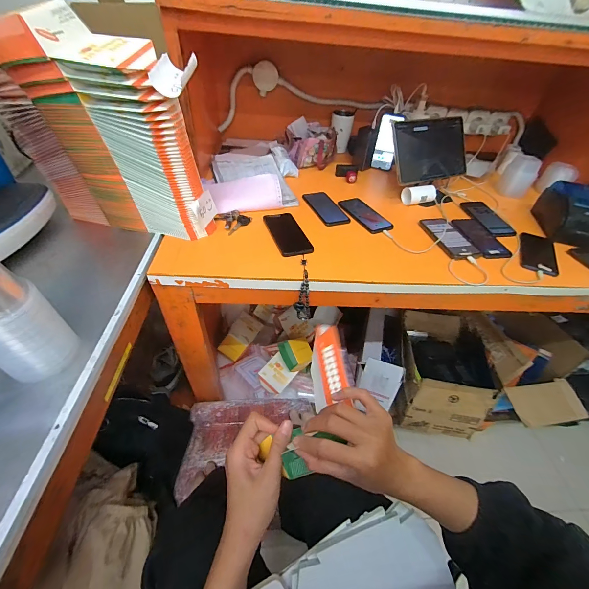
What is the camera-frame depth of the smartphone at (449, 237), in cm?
72.5
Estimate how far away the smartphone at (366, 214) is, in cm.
79.9
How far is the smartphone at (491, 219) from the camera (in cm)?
81.2
